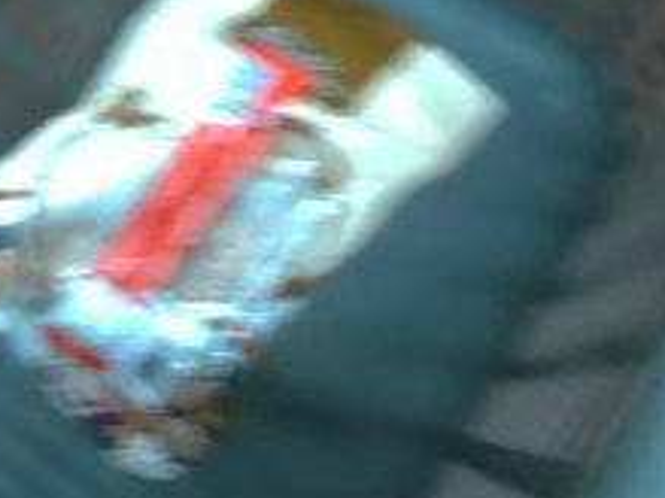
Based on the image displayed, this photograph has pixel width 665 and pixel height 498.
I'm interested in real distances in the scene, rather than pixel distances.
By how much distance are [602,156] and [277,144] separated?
143 millimetres

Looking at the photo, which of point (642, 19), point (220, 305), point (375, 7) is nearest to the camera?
point (642, 19)

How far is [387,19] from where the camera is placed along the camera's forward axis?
45.2 centimetres

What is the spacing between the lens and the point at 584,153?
43.8cm

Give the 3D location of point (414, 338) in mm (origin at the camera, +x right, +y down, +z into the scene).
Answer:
(35, 38, 429)

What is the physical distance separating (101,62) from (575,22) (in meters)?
0.213

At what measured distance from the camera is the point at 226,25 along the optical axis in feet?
1.445

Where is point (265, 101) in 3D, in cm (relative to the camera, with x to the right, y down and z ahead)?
(-2.9, -6.4, 42.5)

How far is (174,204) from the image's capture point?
0.418m

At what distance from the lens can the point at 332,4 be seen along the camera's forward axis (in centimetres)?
44.9

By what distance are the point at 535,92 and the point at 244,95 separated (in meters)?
0.132

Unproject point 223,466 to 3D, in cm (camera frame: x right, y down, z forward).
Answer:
(-4.7, 9.2, 42.6)

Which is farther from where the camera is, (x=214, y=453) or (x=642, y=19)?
(x=214, y=453)

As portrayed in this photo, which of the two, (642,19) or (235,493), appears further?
(235,493)

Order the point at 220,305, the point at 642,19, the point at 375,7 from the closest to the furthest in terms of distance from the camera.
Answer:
the point at 642,19 < the point at 220,305 < the point at 375,7

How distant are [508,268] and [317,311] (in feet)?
0.278

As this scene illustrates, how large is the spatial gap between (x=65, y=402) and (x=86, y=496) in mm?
43

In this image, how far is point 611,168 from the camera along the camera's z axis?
0.433 m

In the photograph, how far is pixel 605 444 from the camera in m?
0.185

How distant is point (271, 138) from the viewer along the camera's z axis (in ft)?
1.385

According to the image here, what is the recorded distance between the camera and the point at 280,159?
0.422 meters

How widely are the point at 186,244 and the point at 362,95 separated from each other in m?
0.101

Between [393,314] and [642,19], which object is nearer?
[642,19]
